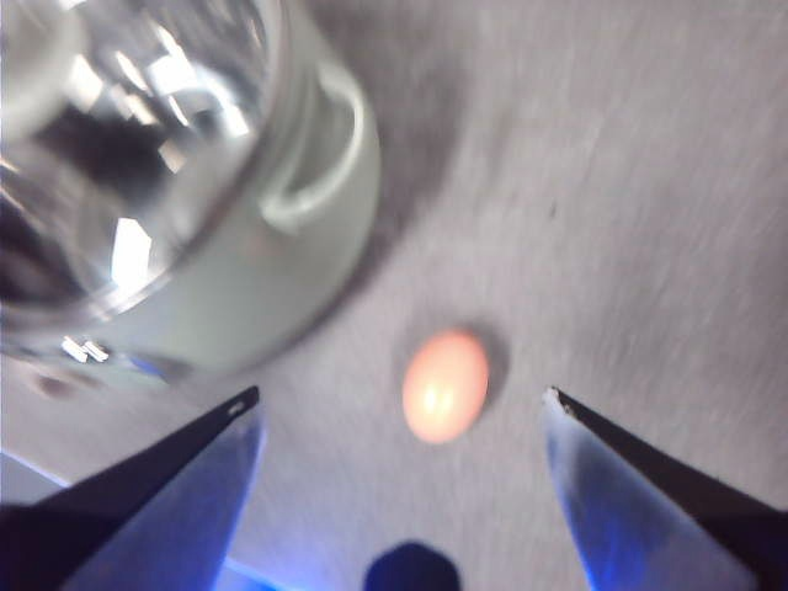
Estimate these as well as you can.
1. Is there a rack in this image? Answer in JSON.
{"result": false}
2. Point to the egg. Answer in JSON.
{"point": [445, 385]}
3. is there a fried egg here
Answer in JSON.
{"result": false}
